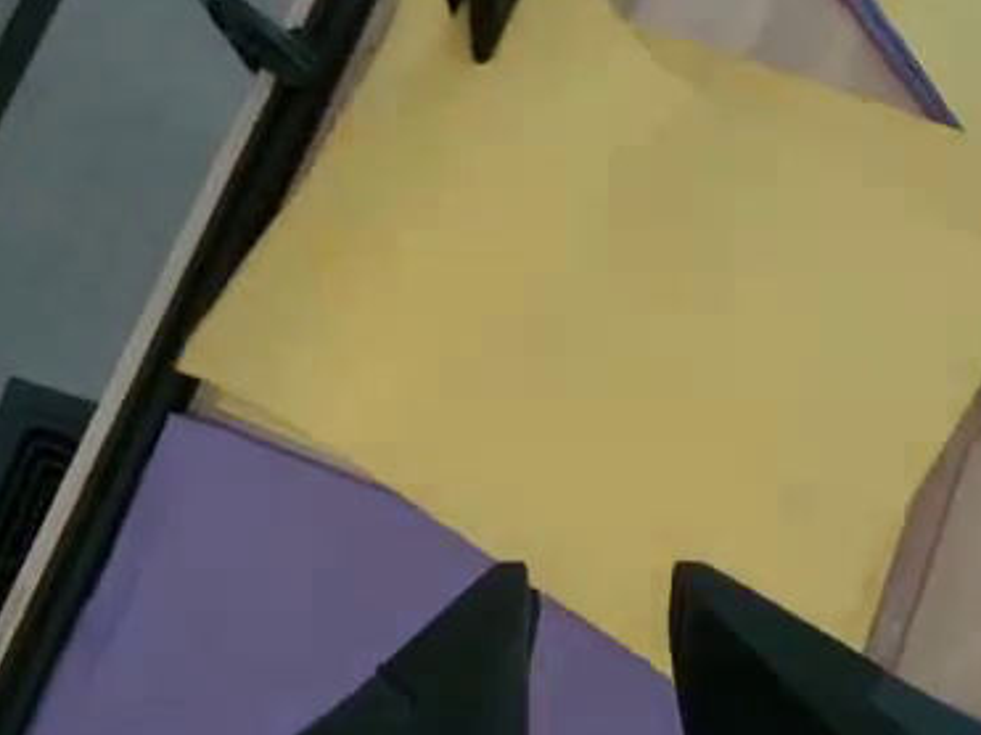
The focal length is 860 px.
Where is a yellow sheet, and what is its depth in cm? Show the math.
Location: (596, 305)
Opposite edges: (320, 154), (931, 457)
Size in the image = √((931 − 320)² + (457 − 154)²) = 682 px
Physical size ≈ 31.2 cm
Distance = focal length × physical size / size in the image = 860 × 31.2 / 682 = 39.3 cm
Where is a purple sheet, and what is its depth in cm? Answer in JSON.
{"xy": [278, 572], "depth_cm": 37.6}
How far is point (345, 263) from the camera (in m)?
0.402
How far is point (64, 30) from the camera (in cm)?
145.5
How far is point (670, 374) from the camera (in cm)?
37.4
